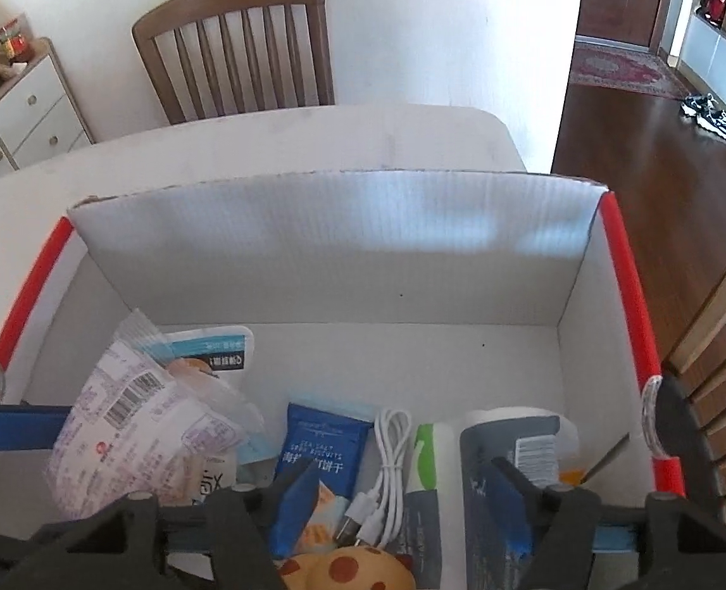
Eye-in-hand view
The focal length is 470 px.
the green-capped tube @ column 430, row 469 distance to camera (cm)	18.5
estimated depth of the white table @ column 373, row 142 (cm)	38.4
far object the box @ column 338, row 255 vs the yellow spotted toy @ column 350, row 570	box
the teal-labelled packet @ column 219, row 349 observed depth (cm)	21.6
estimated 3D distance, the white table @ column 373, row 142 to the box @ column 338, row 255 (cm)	19.1
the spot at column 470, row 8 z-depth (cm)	81.3
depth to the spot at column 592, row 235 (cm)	18.9
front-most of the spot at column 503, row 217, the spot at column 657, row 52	spot at column 503, row 217
